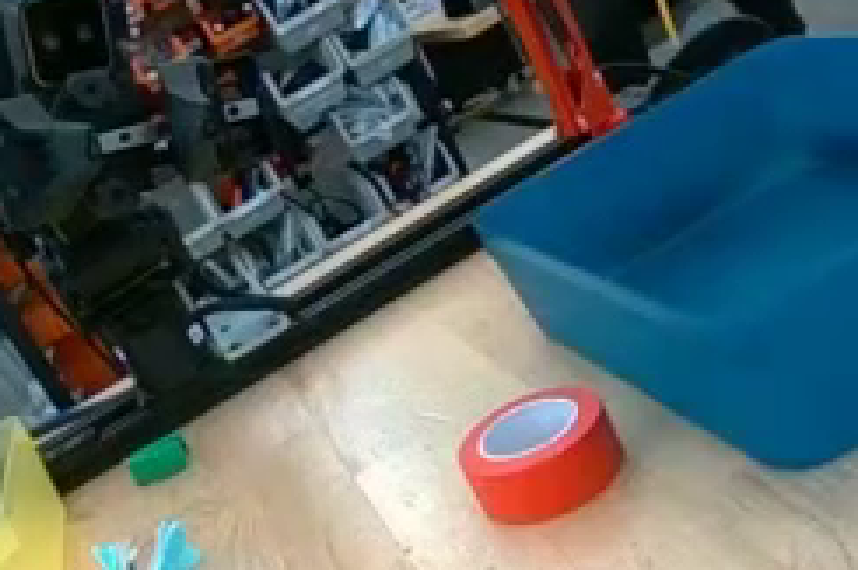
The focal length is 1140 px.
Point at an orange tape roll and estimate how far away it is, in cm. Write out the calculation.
Pixel: (537, 459)
Edge pixels: (475, 489), (610, 421)
Size in pixels = √((610 − 475)² + (489 − 421)²) = 151 px
Actual size ≈ 5.7 cm
Depth = focal length × actual size ÷ size in pixels = 1140 × 5.7 ÷ 151 = 43.0 cm
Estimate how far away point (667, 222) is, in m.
0.60
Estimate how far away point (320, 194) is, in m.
2.57
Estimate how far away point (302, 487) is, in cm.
57.6
